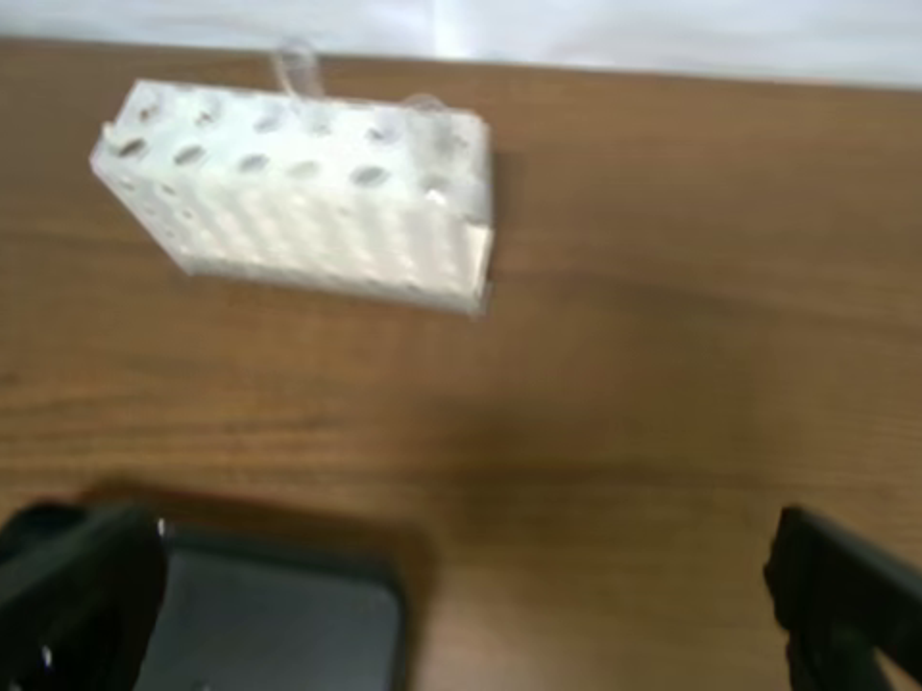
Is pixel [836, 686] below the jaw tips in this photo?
yes
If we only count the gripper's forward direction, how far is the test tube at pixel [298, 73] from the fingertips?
15.2 inches
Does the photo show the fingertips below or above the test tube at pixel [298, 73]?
below
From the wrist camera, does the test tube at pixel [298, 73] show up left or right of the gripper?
left
